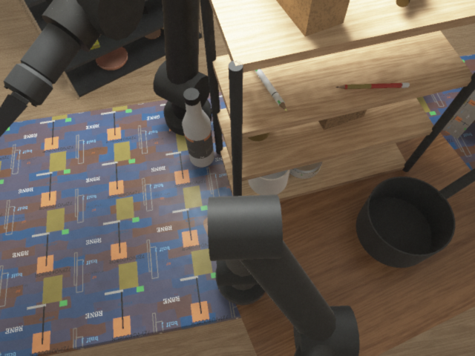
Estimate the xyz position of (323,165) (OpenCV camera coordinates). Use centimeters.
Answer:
(20.2, -2.9, 90.0)

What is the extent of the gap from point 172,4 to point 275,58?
326mm

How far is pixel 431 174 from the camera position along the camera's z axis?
2.966 ft

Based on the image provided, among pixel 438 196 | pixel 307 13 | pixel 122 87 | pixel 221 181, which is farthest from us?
pixel 122 87

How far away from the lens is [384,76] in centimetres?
64.3

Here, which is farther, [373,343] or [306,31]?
[373,343]

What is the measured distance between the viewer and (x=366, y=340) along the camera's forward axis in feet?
2.416

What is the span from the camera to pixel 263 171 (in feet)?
2.383

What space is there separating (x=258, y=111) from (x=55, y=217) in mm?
546

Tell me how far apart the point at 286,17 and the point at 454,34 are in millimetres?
2072

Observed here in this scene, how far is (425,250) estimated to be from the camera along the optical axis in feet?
2.671

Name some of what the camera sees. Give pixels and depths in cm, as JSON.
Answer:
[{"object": "bottle", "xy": [197, 130], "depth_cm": 79.0}, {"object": "pencil", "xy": [374, 86], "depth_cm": 62.5}]

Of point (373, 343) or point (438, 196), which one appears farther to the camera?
point (438, 196)

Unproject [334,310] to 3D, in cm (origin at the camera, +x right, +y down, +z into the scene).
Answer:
(15.9, 21.7, 62.5)

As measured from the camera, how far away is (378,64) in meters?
0.656

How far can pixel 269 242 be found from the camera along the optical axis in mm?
465

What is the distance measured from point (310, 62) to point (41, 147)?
689 millimetres

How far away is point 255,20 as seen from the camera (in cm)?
49.6
